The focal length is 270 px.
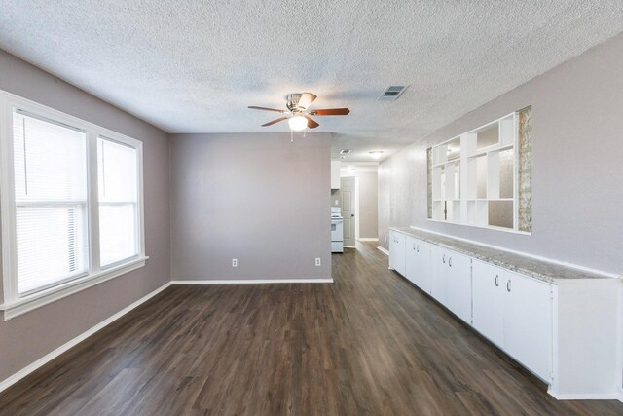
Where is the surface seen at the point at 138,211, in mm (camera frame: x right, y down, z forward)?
(-2468, 56, 3926)

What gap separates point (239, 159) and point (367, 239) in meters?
6.55

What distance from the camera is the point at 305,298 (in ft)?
13.3

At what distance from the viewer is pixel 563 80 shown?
2336mm

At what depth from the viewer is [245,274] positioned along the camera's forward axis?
485cm

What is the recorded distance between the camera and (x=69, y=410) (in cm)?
189

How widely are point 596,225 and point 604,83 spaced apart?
41.4 inches

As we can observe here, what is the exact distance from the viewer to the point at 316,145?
15.8 feet

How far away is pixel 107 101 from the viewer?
10.7 ft

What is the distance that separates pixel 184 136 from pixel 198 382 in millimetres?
3941

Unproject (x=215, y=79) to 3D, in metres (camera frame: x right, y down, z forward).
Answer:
(-0.93, -1.24, 2.65)

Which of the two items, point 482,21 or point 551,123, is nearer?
point 482,21

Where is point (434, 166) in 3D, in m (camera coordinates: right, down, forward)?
(2.11, -0.72, 4.71)

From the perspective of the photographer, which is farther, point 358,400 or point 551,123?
point 551,123

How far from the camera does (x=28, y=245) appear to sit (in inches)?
92.7

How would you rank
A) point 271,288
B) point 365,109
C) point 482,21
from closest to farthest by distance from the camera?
1. point 482,21
2. point 365,109
3. point 271,288

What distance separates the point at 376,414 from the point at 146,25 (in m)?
3.02

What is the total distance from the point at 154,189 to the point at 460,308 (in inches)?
181

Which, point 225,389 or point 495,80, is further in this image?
point 495,80

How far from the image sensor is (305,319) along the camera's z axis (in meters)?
3.35

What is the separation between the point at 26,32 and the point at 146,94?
1118 millimetres

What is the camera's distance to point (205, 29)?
190cm

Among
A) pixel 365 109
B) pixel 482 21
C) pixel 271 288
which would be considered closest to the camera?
pixel 482 21
